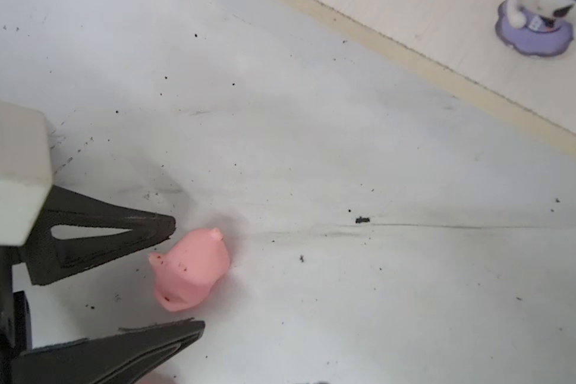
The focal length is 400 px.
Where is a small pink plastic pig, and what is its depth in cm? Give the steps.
Position in the image: (189, 268)
Endpoints: (154, 289), (226, 249)
Span in the image = sqrt((226 - 154)^2 + (289 - 249)^2) = 82 px
True span: about 4.3 cm
Depth = focal length * true span / span in the image = 400 * 4.3 / 82 = 21.0 cm
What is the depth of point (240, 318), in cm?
22.3
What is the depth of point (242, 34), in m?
0.28
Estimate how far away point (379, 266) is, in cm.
21.8
